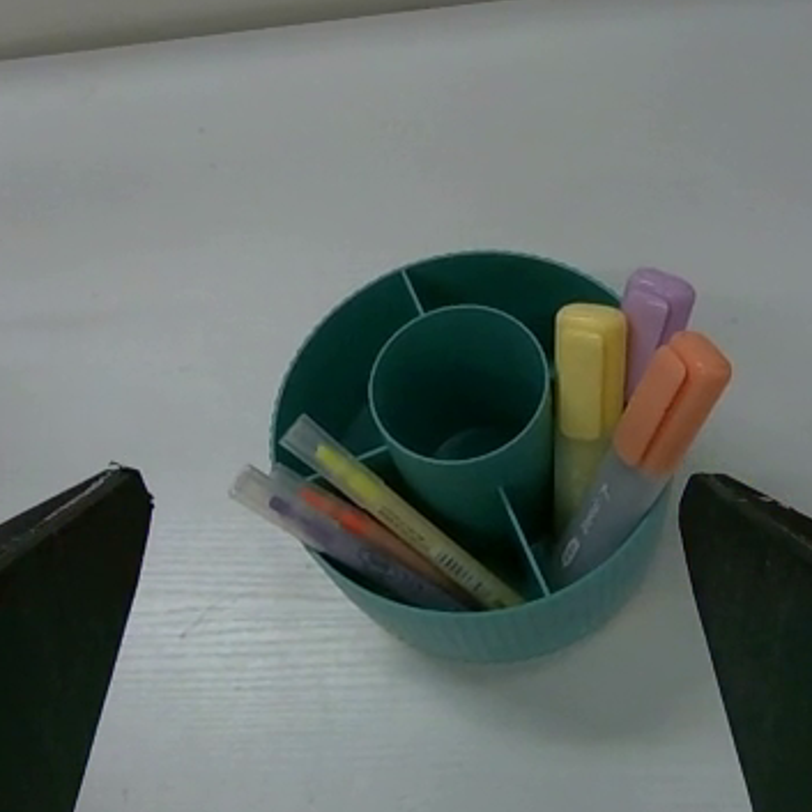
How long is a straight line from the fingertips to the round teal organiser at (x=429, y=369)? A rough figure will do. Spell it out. Nineteen centimetres.
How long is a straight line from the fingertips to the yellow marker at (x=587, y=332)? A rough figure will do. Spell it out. Sixteen centimetres.
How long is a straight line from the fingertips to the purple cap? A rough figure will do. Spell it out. Seventeen centimetres.
